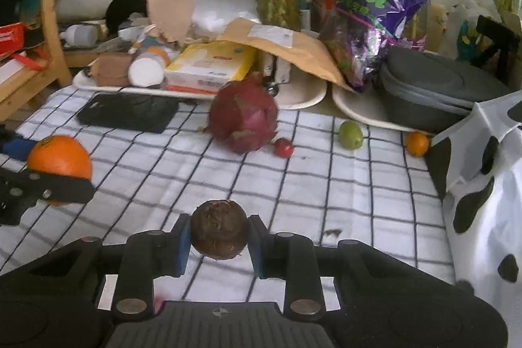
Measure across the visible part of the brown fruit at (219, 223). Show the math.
True size ≈ 2.5 cm
Endpoints: (219, 200), (219, 259)
Size in pixels = 259 − 200 = 59 px
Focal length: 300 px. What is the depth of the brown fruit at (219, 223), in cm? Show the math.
Depth = focal length × true size ÷ size in pixels = 300 × 2.5 ÷ 59 = 12.7 cm
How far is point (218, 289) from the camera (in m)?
0.212
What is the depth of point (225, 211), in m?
0.122
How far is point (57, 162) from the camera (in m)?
0.174
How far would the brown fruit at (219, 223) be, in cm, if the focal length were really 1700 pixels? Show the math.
Depth = focal length × true size ÷ size in pixels = 1700 × 2.5 ÷ 59 = 72.0 cm
